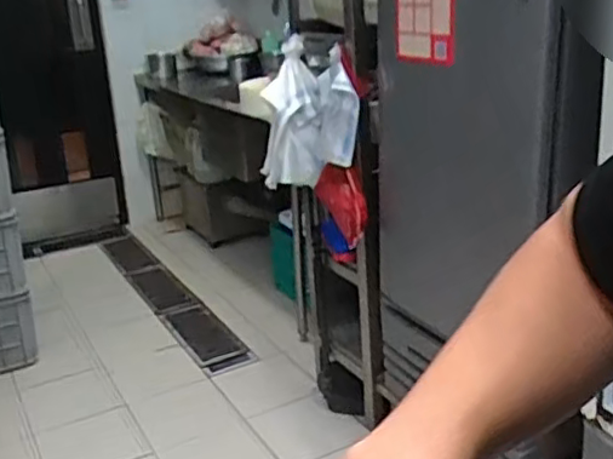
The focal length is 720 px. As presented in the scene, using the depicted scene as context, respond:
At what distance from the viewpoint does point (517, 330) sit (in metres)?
0.40

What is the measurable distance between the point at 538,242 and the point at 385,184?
153.5 cm

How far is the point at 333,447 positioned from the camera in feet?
7.25

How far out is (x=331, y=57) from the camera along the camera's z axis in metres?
1.79

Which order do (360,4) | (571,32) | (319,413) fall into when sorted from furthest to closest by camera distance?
(319,413) > (360,4) > (571,32)

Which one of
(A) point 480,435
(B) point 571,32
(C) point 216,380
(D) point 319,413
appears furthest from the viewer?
(C) point 216,380

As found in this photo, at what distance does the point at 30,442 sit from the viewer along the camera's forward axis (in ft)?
7.48

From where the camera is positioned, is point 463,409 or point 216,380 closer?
point 463,409

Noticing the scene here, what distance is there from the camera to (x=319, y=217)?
2262mm

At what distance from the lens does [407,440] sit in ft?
1.19

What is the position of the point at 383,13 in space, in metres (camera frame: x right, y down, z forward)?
(0.188, -0.527, 1.744)

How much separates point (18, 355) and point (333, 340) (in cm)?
120.2

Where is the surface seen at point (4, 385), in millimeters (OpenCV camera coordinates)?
(-1092, 564, 2609)

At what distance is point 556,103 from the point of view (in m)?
1.32

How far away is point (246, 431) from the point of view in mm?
2318

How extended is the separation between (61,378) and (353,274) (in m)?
1.17

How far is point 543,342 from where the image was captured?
1.292 ft

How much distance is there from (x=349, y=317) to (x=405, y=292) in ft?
1.03

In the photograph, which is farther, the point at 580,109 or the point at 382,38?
the point at 382,38

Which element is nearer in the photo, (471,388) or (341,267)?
(471,388)

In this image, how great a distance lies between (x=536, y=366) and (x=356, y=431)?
1974mm

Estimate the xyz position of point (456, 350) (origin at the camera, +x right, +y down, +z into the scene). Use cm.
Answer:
(8.4, 6.8, 40.4)

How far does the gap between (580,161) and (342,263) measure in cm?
90.8
